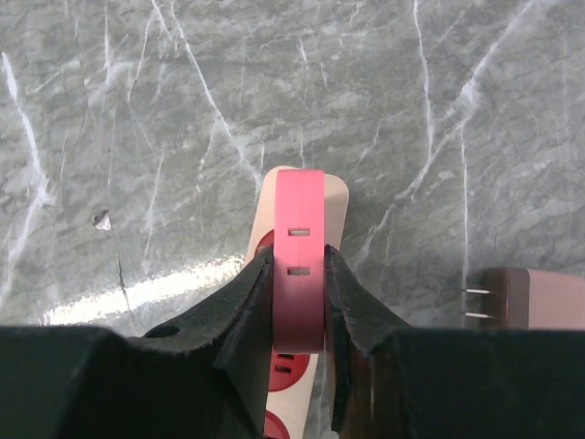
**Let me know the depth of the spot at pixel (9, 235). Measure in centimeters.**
From where the picture was taken, the spot at pixel (9, 235) is about 24.2 cm away.

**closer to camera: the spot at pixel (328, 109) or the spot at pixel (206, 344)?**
Of the spot at pixel (328, 109) and the spot at pixel (206, 344), the shallower in depth is the spot at pixel (206, 344).

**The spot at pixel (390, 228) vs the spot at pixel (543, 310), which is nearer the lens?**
Out of the spot at pixel (390, 228) and the spot at pixel (543, 310), closest to the camera is the spot at pixel (543, 310).

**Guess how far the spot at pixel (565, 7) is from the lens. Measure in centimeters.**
From the viewpoint of this photo, the spot at pixel (565, 7) is 25.0 cm away.

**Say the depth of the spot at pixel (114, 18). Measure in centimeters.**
The distance from the camera to the spot at pixel (114, 18) is 25.9 cm.

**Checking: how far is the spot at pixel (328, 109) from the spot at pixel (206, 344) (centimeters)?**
The spot at pixel (328, 109) and the spot at pixel (206, 344) sit about 20.2 cm from each other.

